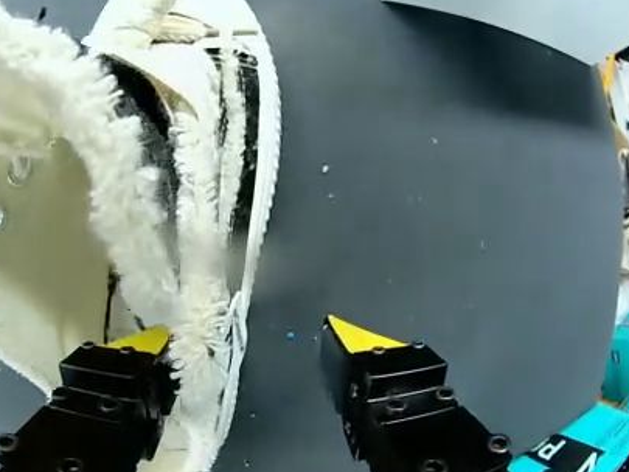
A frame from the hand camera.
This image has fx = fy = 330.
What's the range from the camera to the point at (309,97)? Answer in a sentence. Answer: As far as I can tell, the point at (309,97) is 16.8cm from the camera.
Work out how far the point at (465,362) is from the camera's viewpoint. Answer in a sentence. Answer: The camera sees the point at (465,362) at a depth of 19.0cm.
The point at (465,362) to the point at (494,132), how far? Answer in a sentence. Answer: The estimated distance from the point at (494,132) to the point at (465,362) is 15.3cm.
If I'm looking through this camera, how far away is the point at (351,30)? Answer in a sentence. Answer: In camera coordinates, the point at (351,30) has a depth of 17.3cm.
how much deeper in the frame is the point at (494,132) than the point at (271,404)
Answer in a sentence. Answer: From the viewpoint, the point at (494,132) is farther than the point at (271,404) by approximately 3.1cm.
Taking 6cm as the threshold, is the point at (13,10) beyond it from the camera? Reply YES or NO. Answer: YES
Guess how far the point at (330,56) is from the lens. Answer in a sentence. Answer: The point at (330,56) sits 17.0cm from the camera.
